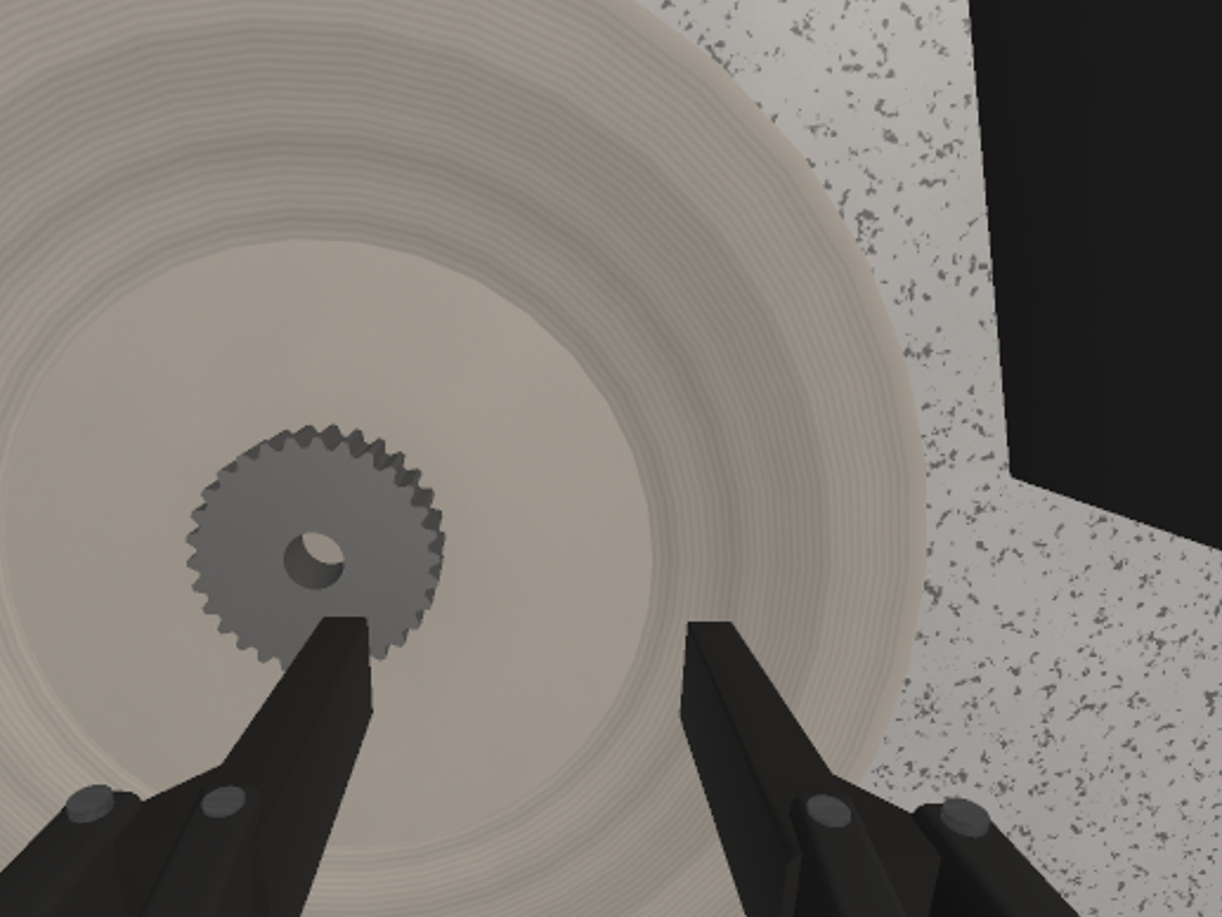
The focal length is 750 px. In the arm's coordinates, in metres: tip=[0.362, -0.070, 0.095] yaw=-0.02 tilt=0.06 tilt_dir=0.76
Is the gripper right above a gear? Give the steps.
Gear: pixel (336, 504)
Spot straight below the gripper: (520, 591)
Error right in the image ≈ -0.038 m
Error up in the image ≈ 0.025 m
Image right, in the arm's axes = (cos(yaw), sin(yaw)) = (cos(-0.02), sin(-0.02)) = (1.000, -0.020)
Image up, in the arm's axes = (-sin(yaw), cos(yaw)) = (0.020, 1.000)
Move = error right × image right + error up × image up = -0.038 × (1.000, -0.020) + 0.025 × (0.020, 1.000) = (-0.037, 0.026) m
Target = tip + move = (0.362, -0.070) + (-0.037, 0.026) = (0.325, -0.044) m
Length of the move = √((-0.037)² + 0.026²) = 0.045 m
Lined up (within 0.02 m)? 0.045 ≥ 0.02, so no
